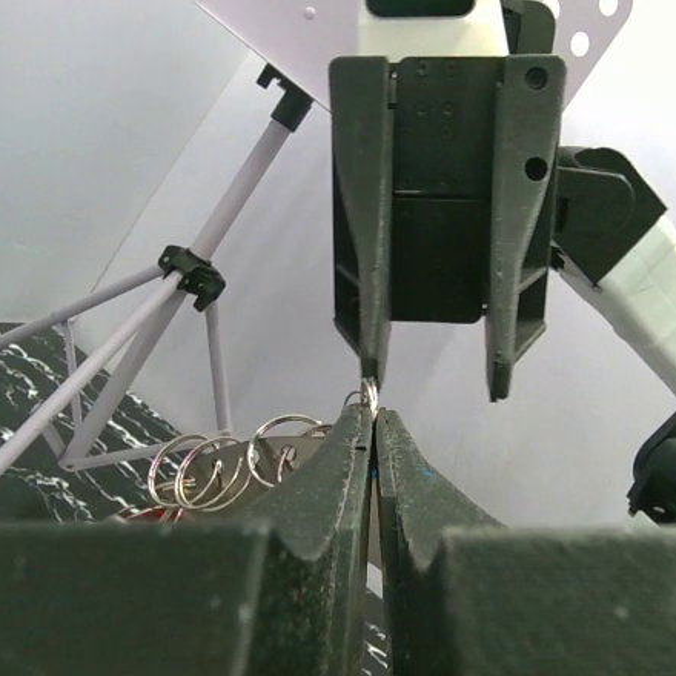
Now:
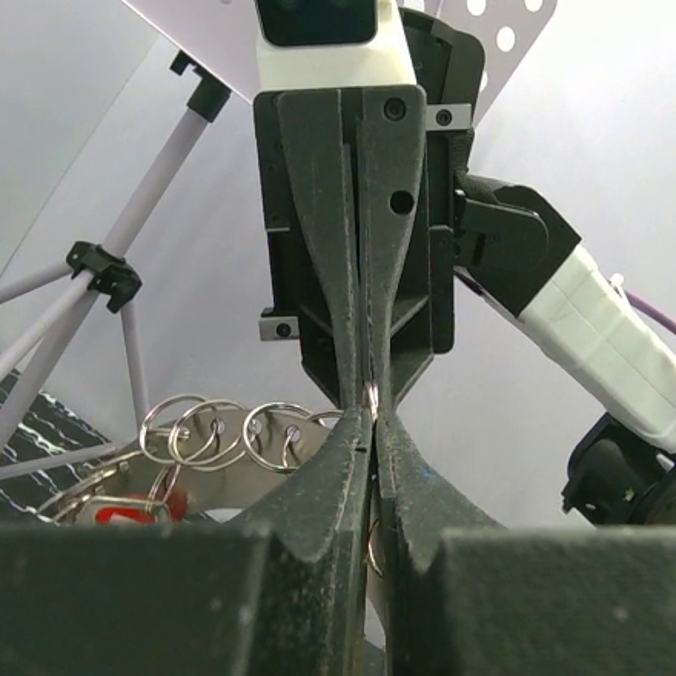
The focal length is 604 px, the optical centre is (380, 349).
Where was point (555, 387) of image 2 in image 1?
[631, 397]
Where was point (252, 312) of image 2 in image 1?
[327, 318]
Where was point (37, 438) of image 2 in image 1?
[125, 435]
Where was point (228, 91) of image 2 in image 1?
[309, 101]
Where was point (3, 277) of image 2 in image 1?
[98, 284]
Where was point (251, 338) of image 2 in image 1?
[325, 343]
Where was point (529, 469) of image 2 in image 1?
[603, 481]
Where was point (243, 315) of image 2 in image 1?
[318, 321]
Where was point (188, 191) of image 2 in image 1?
[268, 202]
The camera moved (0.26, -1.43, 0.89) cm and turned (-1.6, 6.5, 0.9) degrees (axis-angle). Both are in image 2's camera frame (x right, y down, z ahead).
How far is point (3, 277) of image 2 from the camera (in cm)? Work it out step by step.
In image 1: (98, 284)
Lens distortion: small
Without the rotation = (98, 284) rotated by (1.6, -6.5, -0.9) degrees = (7, 268)
Disparity in y = 268 - 277 = -9 px, too small to triangulate
Estimated depth ~ 83.8 cm
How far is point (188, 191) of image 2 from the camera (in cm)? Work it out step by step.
In image 1: (268, 202)
Lens distortion: small
Without the rotation = (268, 202) rotated by (1.6, -6.5, -0.9) degrees = (192, 182)
Disparity in y = 182 - 191 = -9 px, too small to triangulate
Estimated depth ~ 78.6 cm
